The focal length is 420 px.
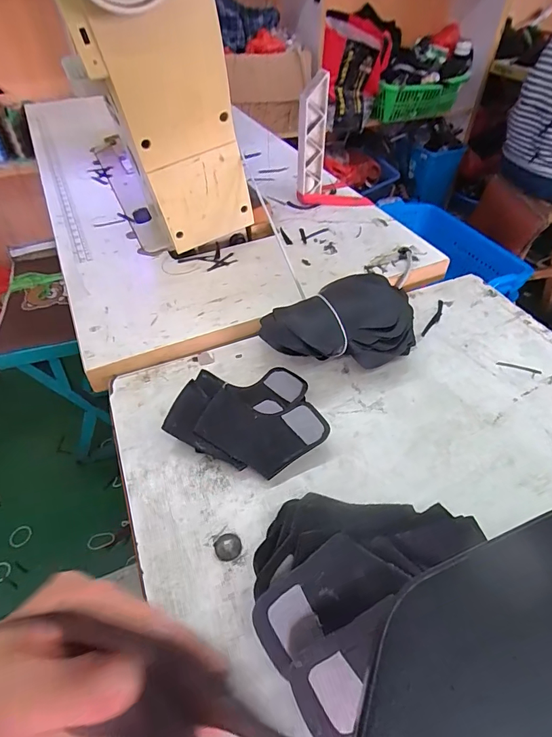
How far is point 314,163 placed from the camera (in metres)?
0.761

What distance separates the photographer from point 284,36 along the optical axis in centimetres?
154.6

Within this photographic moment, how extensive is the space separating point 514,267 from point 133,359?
1363 mm

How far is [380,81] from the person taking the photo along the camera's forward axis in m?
1.721

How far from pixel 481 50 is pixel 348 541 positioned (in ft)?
7.720

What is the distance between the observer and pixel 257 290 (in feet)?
1.958

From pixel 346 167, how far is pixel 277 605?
6.528 feet

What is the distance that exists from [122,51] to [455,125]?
2131 mm

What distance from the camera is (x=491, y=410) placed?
0.470 m

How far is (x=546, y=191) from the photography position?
1.479 m

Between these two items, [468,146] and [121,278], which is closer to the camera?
[121,278]

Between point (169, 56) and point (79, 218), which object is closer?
point (169, 56)

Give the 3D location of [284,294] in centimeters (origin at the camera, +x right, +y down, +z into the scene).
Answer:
(1.2, -10.6, 59.1)

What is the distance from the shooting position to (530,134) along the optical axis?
4.736 ft

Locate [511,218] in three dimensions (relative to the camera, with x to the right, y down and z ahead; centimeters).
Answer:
(92.6, -58.7, 163.2)

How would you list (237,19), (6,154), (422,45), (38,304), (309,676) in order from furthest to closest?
1. (422,45)
2. (237,19)
3. (6,154)
4. (38,304)
5. (309,676)

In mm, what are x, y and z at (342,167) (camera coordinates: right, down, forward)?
(308, -932, 1933)

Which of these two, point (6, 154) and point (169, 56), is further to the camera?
point (6, 154)

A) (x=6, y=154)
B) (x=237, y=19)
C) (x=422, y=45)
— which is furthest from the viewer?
(x=422, y=45)

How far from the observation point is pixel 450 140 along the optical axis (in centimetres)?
215.6

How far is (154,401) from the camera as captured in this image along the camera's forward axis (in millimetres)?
479

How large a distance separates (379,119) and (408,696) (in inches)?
83.47

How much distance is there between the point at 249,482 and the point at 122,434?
0.153m
